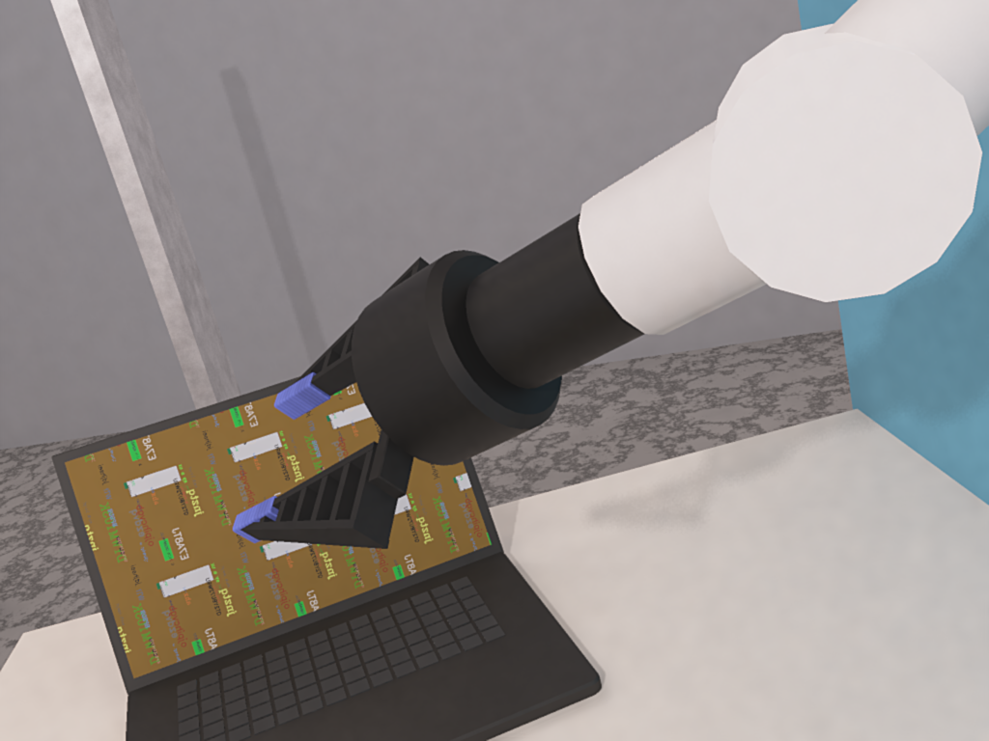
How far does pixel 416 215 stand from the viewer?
3552mm

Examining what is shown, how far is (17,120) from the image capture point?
3.77 m

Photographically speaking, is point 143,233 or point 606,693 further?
point 143,233

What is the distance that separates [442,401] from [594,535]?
656mm

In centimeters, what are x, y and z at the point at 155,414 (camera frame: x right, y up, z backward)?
(-135.4, -17.6, -411.2)

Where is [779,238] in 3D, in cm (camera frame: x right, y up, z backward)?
(7.3, 3.4, -26.2)

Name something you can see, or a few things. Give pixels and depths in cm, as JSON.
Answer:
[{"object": "laptop", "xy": [305, 608], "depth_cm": 91.6}]

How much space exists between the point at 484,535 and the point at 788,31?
257.5cm

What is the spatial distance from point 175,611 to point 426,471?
251mm

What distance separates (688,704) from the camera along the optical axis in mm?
714

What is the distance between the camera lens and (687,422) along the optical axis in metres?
2.96

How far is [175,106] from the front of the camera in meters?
3.61

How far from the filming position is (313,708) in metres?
0.79

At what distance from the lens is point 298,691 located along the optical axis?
0.82 m

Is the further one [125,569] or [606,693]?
[125,569]

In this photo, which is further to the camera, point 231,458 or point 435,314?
point 231,458

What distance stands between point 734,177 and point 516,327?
0.09m

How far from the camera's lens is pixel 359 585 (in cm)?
92.8
